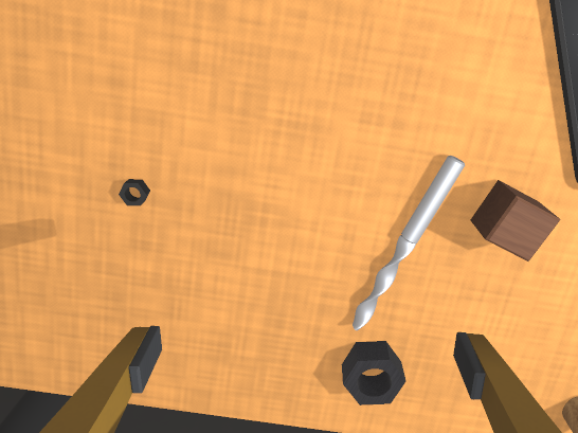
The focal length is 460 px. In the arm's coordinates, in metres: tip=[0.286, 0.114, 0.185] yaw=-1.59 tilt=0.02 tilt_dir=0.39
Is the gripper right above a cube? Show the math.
Cube: pixel (513, 220)
Spot straight below the gripper: (314, 171)
Error right in the image ≈ 0.099 m
Error up in the image ≈ -0.014 m
Image right, in the arm's axes = (cos(yaw), sin(yaw)) = (cos(-1.59), sin(-1.59)) = (-0.019, -1.000)
Image up, in the arm's axes = (-sin(yaw), cos(yaw)) = (1.000, -0.019)
Move = error right * image right + error up * image up = 0.099 * (-0.019, -1.000) + (-0.014) * (1.000, -0.019) = (-0.016, -0.099) m
Target = tip + move = (0.286, 0.114) + (-0.016, -0.099) = (0.270, 0.015) m
Length of the move = sqrt((-0.016)^2 + (-0.099)^2) = 0.100 m
Lined up (within 0.02 m)? 0.100 >= 0.02, so no
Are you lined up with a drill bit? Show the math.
Drill bit: pixel (411, 235)
Spot straight below the gripper: (314, 171)
Error right in the image ≈ 0.054 m
Error up in the image ≈ -0.032 m
Image right, in the arm's axes = (cos(yaw), sin(yaw)) = (cos(-1.59), sin(-1.59)) = (-0.019, -1.000)
Image up, in the arm's axes = (-sin(yaw), cos(yaw)) = (1.000, -0.019)
Move = error right * image right + error up * image up = 0.054 * (-0.019, -1.000) + (-0.032) * (1.000, -0.019) = (-0.033, -0.053) m
Target = tip + move = (0.286, 0.114) + (-0.033, -0.053) = (0.253, 0.061) m
Length of the move = sqrt((-0.033)^2 + (-0.053)^2) = 0.062 m
Lined up (within 0.02 m)? 0.062 >= 0.02, so no
